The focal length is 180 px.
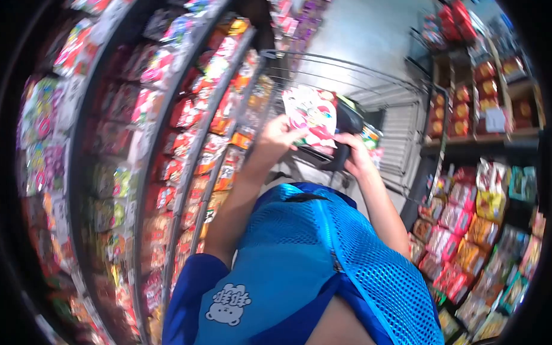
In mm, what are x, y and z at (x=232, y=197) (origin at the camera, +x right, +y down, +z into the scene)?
(-85, 50, 350)

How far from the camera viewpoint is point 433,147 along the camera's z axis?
1.076 m

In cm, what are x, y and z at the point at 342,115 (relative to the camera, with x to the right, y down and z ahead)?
(14.1, -12.0, 35.9)

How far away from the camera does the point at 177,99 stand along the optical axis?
504 mm

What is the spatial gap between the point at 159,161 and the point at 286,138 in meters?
0.484

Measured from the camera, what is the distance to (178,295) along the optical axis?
20.2cm

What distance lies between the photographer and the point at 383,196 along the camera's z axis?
0.352m

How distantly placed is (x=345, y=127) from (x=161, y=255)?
900 mm

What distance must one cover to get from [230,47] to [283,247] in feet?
2.329

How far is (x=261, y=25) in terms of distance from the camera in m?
0.614

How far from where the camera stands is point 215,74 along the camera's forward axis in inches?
22.97

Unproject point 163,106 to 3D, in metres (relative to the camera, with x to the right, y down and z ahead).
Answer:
(-0.291, -0.170, 0.385)

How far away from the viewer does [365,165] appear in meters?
0.361

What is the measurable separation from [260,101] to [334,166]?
2.901ft

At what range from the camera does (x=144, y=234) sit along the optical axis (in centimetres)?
55.0

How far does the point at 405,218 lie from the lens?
1.254 metres

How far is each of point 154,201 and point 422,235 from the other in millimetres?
1696

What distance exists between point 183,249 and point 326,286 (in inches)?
38.46
